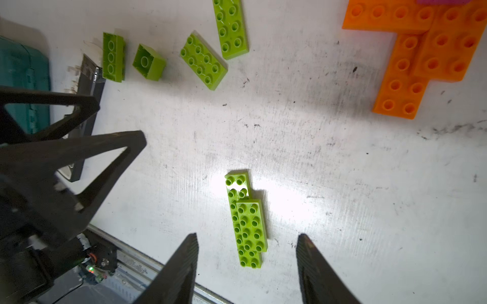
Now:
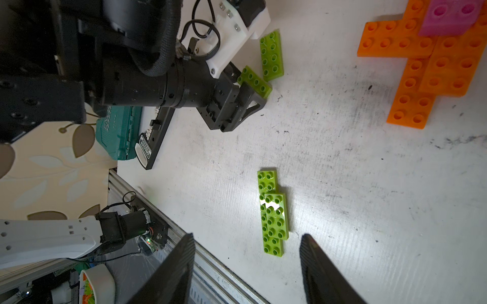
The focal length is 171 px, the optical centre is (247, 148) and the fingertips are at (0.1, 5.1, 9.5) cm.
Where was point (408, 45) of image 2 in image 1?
[406, 15]
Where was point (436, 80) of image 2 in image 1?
[434, 62]
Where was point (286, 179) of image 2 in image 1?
[260, 182]
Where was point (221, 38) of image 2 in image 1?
out of view
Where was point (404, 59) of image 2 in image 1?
[394, 34]
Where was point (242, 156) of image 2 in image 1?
[204, 158]
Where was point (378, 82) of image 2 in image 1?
[364, 63]
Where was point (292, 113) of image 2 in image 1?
[263, 101]
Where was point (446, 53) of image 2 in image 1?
[447, 28]
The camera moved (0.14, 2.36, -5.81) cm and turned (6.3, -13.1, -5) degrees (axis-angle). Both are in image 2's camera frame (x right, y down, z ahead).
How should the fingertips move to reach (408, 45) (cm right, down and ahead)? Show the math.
Same point in image 1: (406, 15)
Lens distortion: small
Corrected for the turn = (406, 15) rotated by (-6.3, 13.1, 5) degrees = (494, 28)
Shift in x = 494 − 408 = 86 px
Pixels from centre = 494 − 247 = 247 px
Depth = (focal length × move right − pixels from centre × move ahead) / shift = (171 × 0.14 − 247 × (-5.81)) / 86 = (23.94 − (-1435.07)) / 86 = 1459.01 / 86 = 17.0 cm
Right of the camera ≈ 16.1 cm
Down from the camera ≈ -9.7 cm
Offset = (right, down, depth) − fingertips = (16.1, -9.7, 17.0) − (0.1, 5.1, 9.5) = (16.0, -14.8, 7.5) cm
Between the fingers? no
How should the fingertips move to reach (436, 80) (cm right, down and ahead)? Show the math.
Same point in image 1: (434, 62)
Lens distortion: small
Corrected for the turn = (434, 62) rotated by (-6.3, 13.1, 5) degrees = (545, 81)
Shift in x = 545 − 436 = 109 px
Pixels from centre = 545 − 247 = 298 px
Depth = (focal length × move right − pixels from centre × move ahead) / shift = (171 × 0.14 − 298 × (-5.81)) / 109 = (23.94 − (-1731.38)) / 109 = 1755.32 / 109 = 16.1 cm
Right of the camera ≈ 17.9 cm
Down from the camera ≈ -6.0 cm
Offset = (right, down, depth) − fingertips = (17.9, -6.0, 16.1) − (0.1, 5.1, 9.5) = (17.8, -11.1, 6.6) cm
Between the fingers? no
